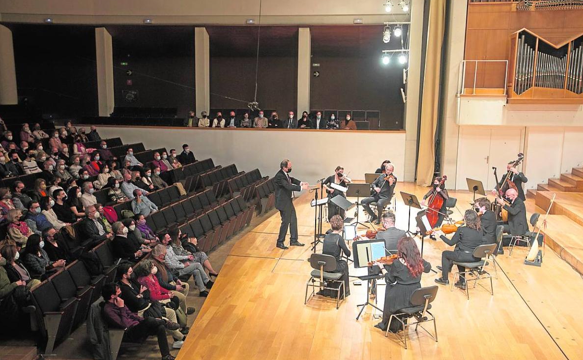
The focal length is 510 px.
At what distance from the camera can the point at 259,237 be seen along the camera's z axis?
27.7 feet

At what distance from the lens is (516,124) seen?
11835 mm

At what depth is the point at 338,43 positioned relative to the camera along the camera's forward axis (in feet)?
51.0

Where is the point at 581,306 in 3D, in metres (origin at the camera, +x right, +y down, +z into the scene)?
(3.36, 1.46, 5.89)

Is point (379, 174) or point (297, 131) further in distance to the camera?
point (297, 131)

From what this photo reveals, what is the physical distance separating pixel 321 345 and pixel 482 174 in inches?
366

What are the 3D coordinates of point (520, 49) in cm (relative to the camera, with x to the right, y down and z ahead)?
(511, -292, 1141)

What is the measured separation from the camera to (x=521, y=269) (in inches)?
276

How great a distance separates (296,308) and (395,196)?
6.31m

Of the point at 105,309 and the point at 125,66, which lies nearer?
the point at 105,309

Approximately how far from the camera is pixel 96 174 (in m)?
10.1

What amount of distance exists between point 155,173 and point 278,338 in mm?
6359

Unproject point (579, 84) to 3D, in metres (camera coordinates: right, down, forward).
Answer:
(6.40, -2.11, 11.33)

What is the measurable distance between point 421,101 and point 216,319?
9.38 metres

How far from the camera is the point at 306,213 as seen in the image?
1008 cm

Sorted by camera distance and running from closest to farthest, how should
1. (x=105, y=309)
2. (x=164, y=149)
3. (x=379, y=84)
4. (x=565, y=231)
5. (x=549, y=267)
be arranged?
1. (x=105, y=309)
2. (x=549, y=267)
3. (x=565, y=231)
4. (x=164, y=149)
5. (x=379, y=84)

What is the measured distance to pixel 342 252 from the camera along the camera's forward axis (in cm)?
650

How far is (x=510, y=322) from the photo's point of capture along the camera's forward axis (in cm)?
550

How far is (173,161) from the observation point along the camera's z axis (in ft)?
40.4

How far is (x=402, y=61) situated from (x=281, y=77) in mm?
6088

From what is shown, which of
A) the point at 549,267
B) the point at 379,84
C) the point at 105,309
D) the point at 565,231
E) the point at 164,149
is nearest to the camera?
the point at 105,309

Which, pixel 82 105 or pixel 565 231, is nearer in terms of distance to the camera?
pixel 565 231

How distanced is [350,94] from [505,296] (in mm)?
11652
